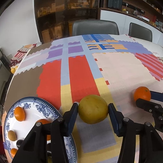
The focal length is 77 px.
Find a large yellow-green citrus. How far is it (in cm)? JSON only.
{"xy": [92, 111], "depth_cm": 10.1}
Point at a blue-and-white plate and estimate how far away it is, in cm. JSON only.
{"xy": [35, 98], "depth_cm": 13.9}
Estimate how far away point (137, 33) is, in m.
0.607
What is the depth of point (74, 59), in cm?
24.6
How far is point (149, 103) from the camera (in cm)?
10.5
